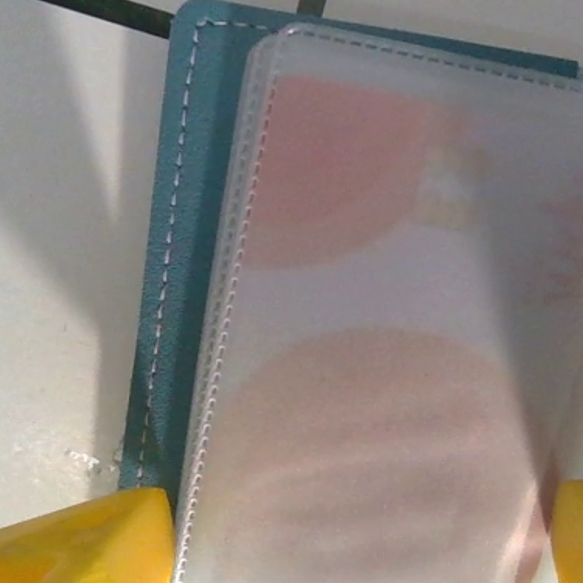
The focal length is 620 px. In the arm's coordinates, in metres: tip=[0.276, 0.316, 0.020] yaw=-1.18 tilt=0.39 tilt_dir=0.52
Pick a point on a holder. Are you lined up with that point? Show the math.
Holder: pixel (168, 223)
Where the gripper would land: (360, 514)
Gap right in the image: about -0.029 m
Gap up in the image: about 0.045 m
Image right, in the arm's axes = (cos(yaw), sin(yaw)) = (cos(-1.18), sin(-1.18)) = (0.381, -0.925)
Image up, in the arm's axes = (-sin(yaw), cos(yaw)) = (0.925, 0.381)
Move = gap right * image right + gap up * image up = -0.029 * (0.381, -0.925) + 0.045 * (0.925, 0.381) = (0.031, 0.044) m
Target = tip + move = (0.276, 0.316) + (0.031, 0.044) = (0.307, 0.360) m
Distance to move = sqrt(0.031^2 + 0.044^2) = 0.054 m
Lined up (within 0.02 m)? 0.054 >= 0.02, so no
